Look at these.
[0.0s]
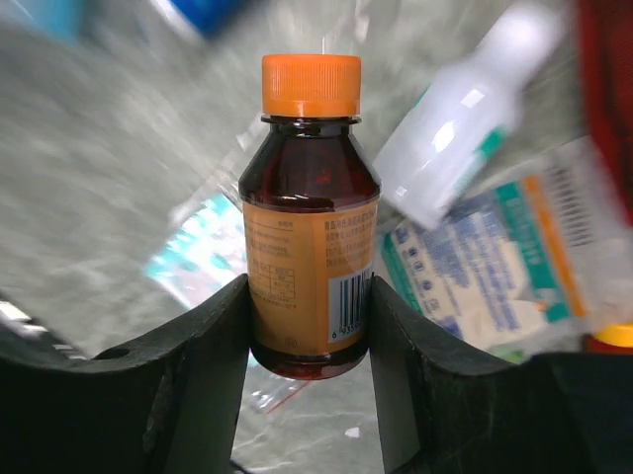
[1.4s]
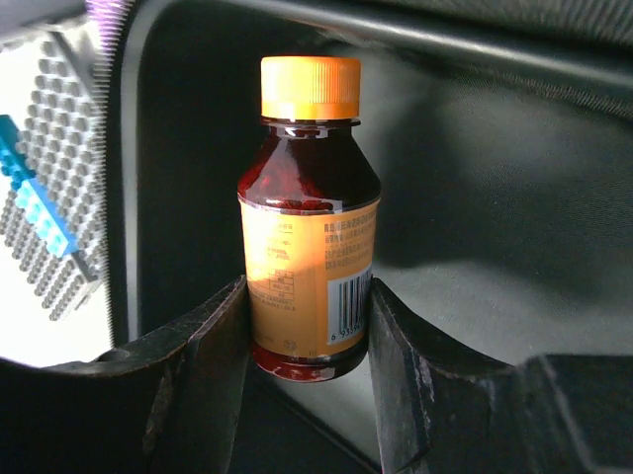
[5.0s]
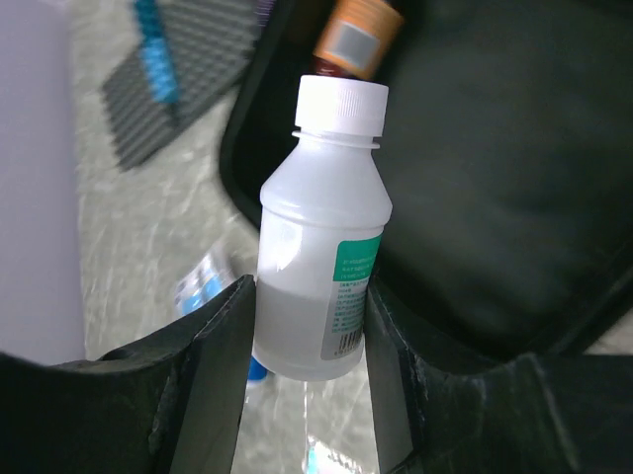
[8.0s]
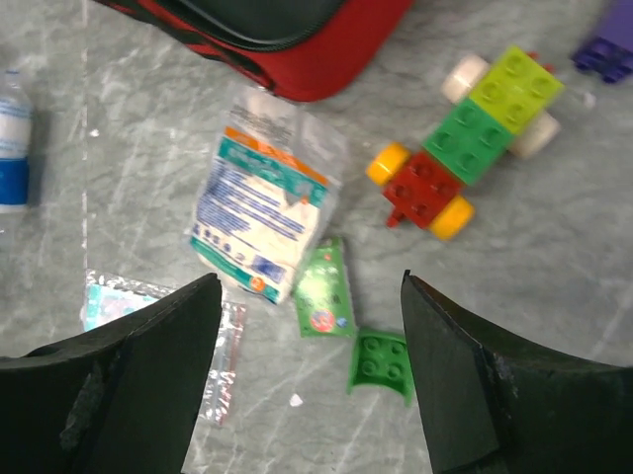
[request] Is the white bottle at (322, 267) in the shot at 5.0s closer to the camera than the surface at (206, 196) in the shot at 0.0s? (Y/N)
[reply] Y
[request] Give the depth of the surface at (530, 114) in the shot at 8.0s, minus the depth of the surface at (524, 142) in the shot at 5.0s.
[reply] -5.7 cm
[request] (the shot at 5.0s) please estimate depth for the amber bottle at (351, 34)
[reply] 26.3 cm
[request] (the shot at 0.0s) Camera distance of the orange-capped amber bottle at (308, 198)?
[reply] 10.3 cm
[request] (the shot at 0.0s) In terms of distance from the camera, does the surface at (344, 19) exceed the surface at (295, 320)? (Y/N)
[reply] Y
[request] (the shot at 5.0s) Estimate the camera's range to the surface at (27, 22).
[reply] 62.5 cm
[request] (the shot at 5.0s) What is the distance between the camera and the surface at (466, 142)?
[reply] 26.5 cm
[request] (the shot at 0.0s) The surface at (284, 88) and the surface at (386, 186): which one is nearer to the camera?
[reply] the surface at (284, 88)
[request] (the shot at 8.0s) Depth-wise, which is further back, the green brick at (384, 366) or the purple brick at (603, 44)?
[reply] the green brick
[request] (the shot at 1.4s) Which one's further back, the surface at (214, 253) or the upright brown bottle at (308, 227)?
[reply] the surface at (214, 253)
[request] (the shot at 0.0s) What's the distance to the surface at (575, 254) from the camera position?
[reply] 19.9 cm
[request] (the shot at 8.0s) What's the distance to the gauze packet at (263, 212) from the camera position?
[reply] 24.8 cm
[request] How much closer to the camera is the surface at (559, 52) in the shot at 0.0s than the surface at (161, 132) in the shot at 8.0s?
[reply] 8.0 cm
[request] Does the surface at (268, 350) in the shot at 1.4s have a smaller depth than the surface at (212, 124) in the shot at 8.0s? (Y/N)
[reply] Y
